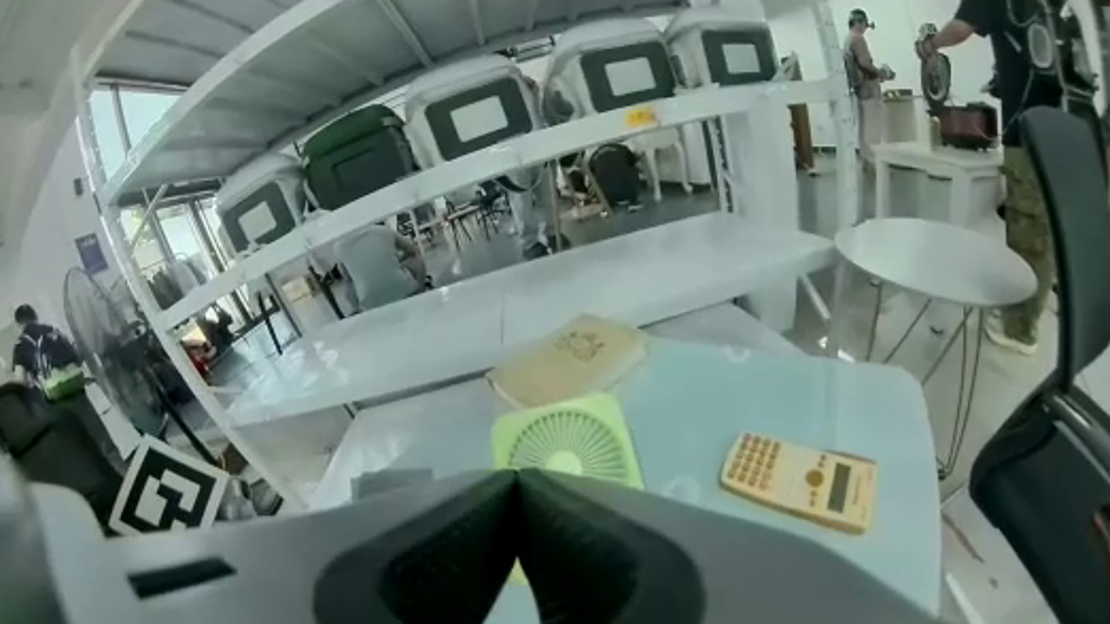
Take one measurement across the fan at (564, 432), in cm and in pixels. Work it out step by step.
Real span ≈ 13.6 cm
Edge pixels: (494, 422), (631, 442)
Span in pixels = √((631 − 494)² + (442 − 422)²) = 138 px
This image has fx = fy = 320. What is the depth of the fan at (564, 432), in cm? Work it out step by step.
Distance from the camera = focal length × real span / span in pixels = 320 × 13.6 / 138 = 31.5 cm
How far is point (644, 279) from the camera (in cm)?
80.9
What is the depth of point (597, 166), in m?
3.016
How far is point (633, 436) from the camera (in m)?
0.367
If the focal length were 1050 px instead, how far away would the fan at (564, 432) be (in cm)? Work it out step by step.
Distance from the camera = focal length × real span / span in pixels = 1050 × 13.6 / 138 = 103.5 cm
